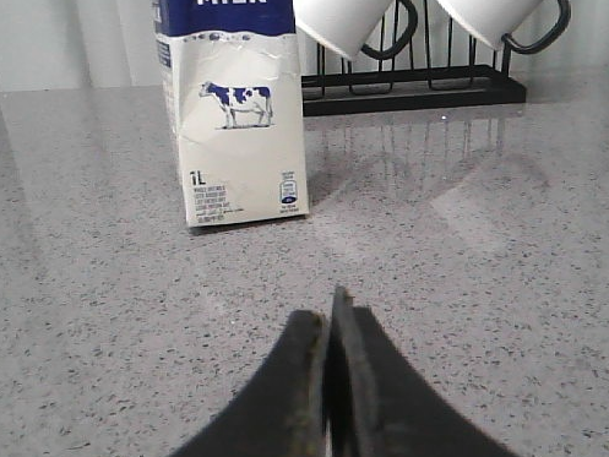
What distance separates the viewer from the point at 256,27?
0.315 m

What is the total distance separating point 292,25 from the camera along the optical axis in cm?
32.1

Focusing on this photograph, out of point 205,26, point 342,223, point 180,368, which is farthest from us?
point 342,223

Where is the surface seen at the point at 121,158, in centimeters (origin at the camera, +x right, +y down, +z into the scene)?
(-15.1, -5.8, 50.6)

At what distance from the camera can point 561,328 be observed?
0.254 meters

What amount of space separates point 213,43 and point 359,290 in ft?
0.490

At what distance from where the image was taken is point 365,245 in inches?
13.17

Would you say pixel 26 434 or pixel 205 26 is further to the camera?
pixel 205 26

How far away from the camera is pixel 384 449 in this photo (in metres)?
0.070

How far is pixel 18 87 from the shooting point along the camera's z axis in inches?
30.28

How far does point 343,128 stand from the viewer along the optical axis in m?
0.545

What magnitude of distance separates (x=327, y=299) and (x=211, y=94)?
12.8cm

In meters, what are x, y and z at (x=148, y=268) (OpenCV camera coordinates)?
(-0.083, 0.021, 0.326)

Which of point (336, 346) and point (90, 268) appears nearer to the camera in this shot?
point (336, 346)

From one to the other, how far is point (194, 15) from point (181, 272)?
133 mm

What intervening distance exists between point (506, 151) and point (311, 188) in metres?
0.162

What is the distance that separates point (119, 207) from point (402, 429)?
36.0cm

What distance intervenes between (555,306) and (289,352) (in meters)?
0.204

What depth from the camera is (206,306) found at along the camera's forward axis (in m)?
0.289

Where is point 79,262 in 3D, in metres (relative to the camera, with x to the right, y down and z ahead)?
(-0.124, 0.019, 0.339)

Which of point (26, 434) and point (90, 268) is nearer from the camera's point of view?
point (26, 434)

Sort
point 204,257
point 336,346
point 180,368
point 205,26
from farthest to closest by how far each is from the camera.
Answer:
point 204,257
point 205,26
point 180,368
point 336,346

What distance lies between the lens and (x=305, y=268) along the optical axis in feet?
1.033
